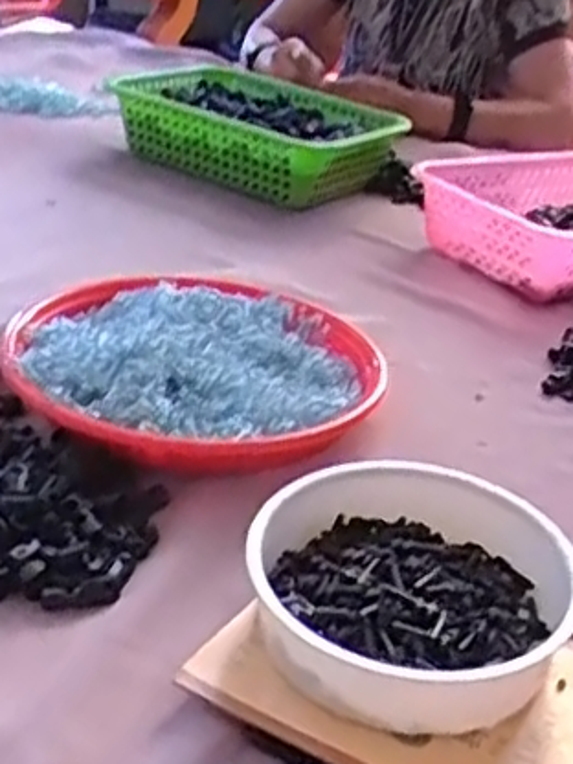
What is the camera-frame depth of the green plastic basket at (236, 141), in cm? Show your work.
Edges: (107, 84), (384, 165)
True span across the view ≈ 30.7 cm
Span in the image = √((384 − 107)² + (165 − 84)²) = 289 px
Focal length ≈ 1080 px
Distance from the camera = focal length × true span ÷ span in the image = 1080 × 30.7 ÷ 289 = 114.7 cm
